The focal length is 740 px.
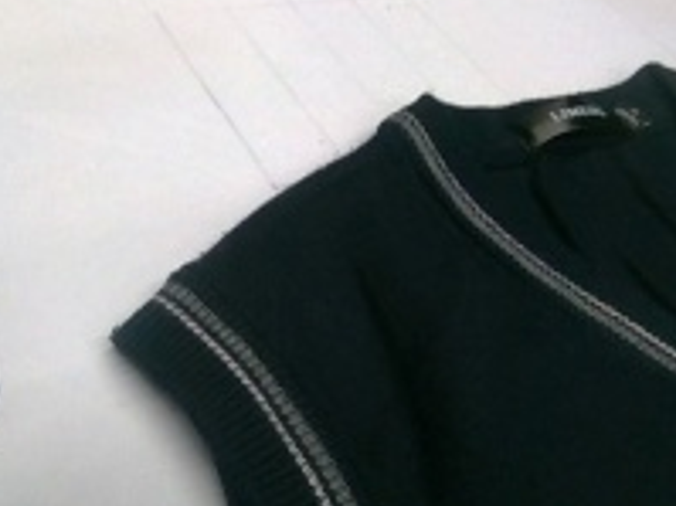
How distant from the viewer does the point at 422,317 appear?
206 mm

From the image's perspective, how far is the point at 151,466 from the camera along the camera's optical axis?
0.527ft

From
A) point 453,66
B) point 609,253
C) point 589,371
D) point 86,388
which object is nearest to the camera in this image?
point 86,388

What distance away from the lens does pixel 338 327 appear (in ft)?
0.639

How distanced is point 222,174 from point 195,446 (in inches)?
3.81

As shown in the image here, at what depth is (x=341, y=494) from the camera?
15.8cm

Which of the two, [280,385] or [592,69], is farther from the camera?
[592,69]

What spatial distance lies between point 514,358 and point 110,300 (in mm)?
110

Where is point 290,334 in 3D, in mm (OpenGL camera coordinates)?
(-12, -21, -187)

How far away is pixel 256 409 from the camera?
0.167m

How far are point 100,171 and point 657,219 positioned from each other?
19.5cm

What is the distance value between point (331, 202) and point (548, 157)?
9.5cm

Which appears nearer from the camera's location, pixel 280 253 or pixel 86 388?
pixel 86 388

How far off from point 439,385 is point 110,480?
0.085m

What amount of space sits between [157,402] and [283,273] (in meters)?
0.052

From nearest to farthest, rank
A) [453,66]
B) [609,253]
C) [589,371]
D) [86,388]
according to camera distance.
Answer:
[86,388] < [589,371] < [609,253] < [453,66]

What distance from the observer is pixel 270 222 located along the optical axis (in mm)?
219

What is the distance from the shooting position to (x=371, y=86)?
0.291 metres

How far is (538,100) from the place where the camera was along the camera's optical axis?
12.15 inches

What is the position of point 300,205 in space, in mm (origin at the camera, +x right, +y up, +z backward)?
(-12, 14, -227)

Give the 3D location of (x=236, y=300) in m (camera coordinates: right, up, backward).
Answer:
(-0.027, -0.012, -0.191)

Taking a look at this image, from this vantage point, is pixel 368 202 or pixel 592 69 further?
pixel 592 69

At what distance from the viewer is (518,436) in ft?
0.608
